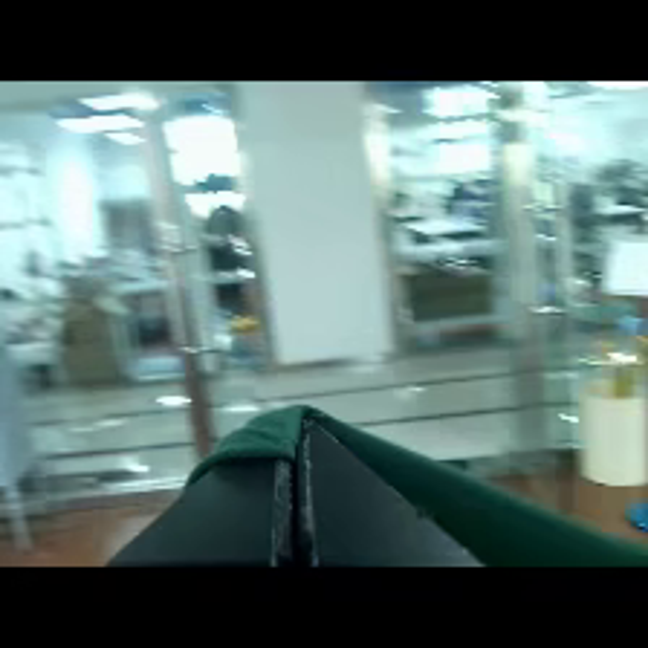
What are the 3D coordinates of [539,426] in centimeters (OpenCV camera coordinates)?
(109.1, 42.1, 319.3)

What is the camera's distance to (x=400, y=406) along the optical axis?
3.157 meters

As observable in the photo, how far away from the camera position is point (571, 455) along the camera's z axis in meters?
3.226

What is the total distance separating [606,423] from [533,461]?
380 millimetres

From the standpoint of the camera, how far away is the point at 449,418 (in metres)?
3.187

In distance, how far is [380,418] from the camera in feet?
10.370

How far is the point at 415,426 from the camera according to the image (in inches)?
125.53

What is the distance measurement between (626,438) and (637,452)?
0.082m

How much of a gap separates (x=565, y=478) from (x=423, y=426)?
67.9cm

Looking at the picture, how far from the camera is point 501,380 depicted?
124.57 inches

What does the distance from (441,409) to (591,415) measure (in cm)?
65.1

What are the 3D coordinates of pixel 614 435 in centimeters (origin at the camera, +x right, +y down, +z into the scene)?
(135.9, 43.6, 302.1)

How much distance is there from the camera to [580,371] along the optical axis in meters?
3.107

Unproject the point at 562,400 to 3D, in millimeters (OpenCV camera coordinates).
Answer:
(1178, 296, 3141)

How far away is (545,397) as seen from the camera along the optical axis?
3.134m

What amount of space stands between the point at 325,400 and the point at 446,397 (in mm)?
558

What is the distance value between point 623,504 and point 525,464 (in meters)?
0.467

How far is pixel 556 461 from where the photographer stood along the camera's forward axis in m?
3.227
